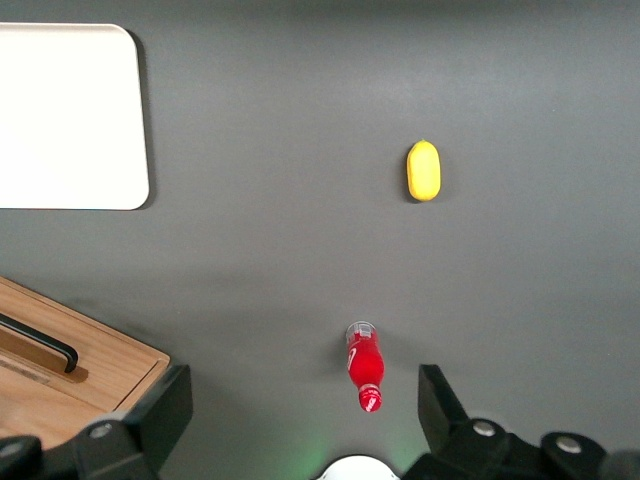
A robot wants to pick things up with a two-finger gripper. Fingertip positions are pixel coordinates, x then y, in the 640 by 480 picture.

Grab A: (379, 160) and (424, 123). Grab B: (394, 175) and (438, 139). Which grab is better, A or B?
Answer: B

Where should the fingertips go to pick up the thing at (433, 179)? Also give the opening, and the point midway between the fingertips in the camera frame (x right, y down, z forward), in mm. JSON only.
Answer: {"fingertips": [[398, 172], [441, 168]], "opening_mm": 66, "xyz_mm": [144, -105, 579]}

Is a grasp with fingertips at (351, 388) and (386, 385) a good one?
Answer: Yes

